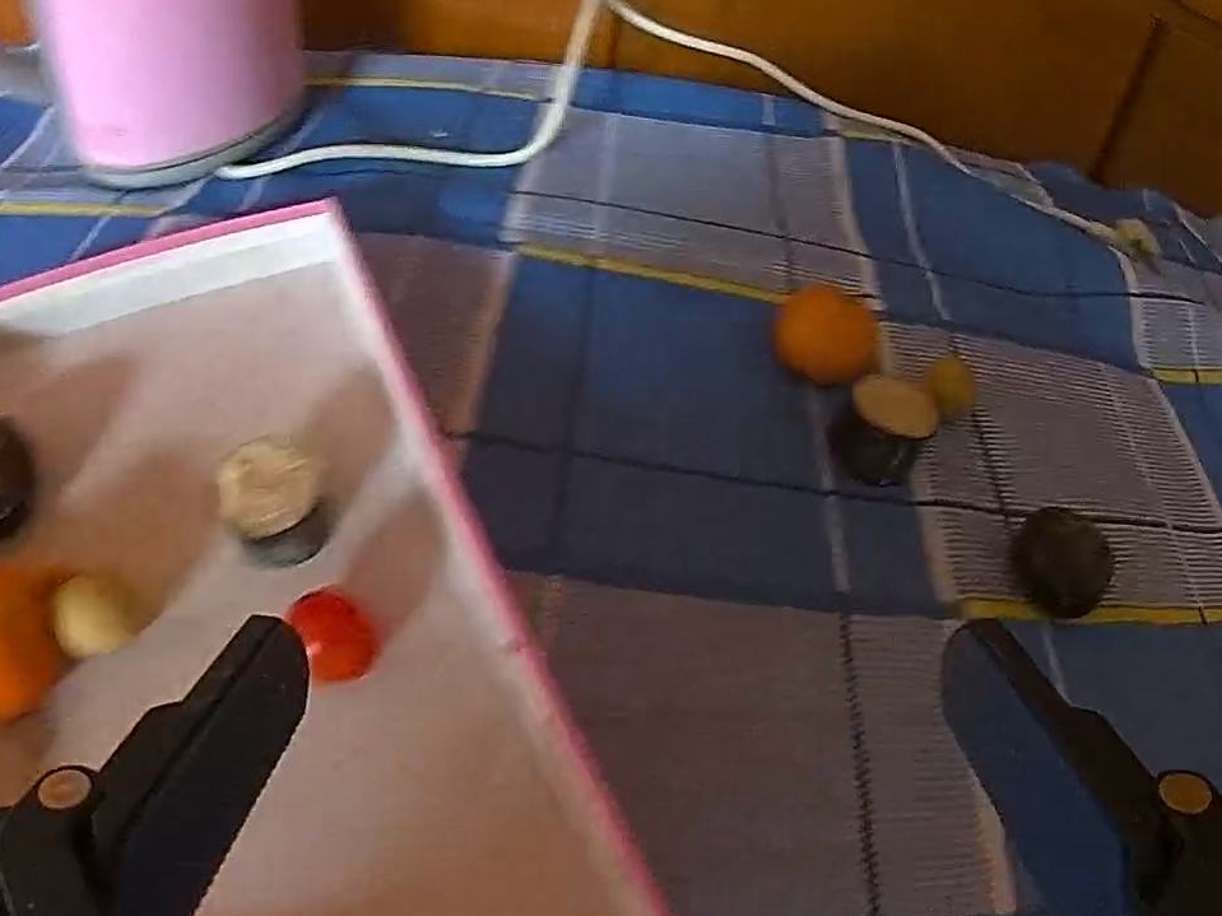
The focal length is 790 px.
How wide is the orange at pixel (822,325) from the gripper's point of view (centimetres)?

approx. 4.4 centimetres

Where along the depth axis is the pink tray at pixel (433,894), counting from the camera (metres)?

approx. 0.155 metres

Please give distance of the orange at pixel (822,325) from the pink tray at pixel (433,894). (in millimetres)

approx. 235 millimetres

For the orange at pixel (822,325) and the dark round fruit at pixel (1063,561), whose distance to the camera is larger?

the orange

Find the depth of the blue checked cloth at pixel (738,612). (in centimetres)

approx. 22.9 centimetres

